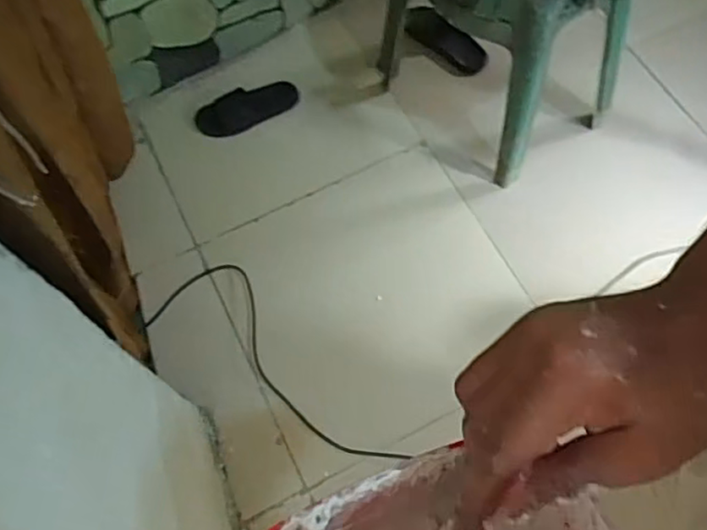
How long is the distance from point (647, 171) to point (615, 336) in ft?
4.905

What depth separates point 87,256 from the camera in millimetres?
1138

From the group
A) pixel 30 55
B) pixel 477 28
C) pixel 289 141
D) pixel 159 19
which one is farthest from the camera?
pixel 289 141

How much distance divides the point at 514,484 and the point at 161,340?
124.0 centimetres

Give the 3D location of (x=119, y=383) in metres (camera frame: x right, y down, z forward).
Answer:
(-0.313, 0.159, 0.879)

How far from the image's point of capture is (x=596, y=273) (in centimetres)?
151.4

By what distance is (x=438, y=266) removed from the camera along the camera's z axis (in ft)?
4.950

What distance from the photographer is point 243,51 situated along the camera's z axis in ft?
5.402

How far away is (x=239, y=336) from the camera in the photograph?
1.417m

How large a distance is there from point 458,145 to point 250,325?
665mm

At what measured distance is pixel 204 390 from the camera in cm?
136.3

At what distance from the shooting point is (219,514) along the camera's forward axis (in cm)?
123.1

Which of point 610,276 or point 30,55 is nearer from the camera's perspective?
point 30,55

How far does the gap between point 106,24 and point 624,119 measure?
1.219 meters

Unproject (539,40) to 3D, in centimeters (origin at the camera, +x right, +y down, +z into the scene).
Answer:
(36.1, -43.7, 128.5)

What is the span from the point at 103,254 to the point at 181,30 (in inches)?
25.43

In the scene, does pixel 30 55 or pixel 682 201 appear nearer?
pixel 30 55

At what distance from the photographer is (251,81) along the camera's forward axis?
5.372ft

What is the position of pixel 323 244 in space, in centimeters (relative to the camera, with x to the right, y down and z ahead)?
(-6.9, -4.7, 151.7)

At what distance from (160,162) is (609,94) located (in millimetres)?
1102

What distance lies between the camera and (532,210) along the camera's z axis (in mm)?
1559

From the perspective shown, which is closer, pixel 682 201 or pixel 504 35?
pixel 504 35

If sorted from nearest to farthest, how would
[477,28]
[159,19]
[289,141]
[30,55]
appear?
[30,55] → [477,28] → [159,19] → [289,141]
